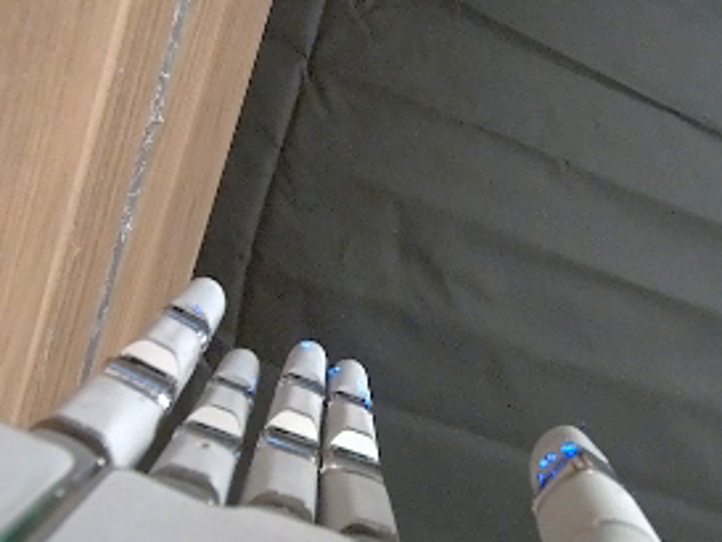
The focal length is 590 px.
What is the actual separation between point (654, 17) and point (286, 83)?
38.2 centimetres

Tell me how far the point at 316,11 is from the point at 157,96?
303 mm

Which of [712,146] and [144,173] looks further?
[712,146]

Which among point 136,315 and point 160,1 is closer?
point 160,1

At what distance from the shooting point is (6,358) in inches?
10.46

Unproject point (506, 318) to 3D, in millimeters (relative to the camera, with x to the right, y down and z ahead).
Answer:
(160, 51, 648)

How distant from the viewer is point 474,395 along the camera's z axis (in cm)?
64.9

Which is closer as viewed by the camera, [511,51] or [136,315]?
[136,315]

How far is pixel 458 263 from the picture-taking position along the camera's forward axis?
25.29 inches

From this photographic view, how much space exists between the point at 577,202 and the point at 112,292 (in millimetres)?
480

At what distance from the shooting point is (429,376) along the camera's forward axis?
2.116ft

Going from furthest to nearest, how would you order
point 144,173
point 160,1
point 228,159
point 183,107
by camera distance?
1. point 228,159
2. point 183,107
3. point 144,173
4. point 160,1

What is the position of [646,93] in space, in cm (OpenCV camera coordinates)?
(30.0, -16.6, 64.9)

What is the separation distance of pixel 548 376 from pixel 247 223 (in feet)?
1.194

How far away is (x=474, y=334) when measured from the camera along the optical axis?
64.6 centimetres

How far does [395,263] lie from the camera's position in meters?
0.638

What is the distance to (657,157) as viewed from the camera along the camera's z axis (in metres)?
0.652

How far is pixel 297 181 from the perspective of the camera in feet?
2.064

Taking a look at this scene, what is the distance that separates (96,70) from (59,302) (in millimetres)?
108

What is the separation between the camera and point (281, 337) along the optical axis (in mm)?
634

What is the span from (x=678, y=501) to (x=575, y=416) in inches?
6.59

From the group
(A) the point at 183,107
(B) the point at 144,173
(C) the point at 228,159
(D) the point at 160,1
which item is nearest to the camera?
(D) the point at 160,1

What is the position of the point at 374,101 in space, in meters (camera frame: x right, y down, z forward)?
(0.014, -0.153, 0.631)
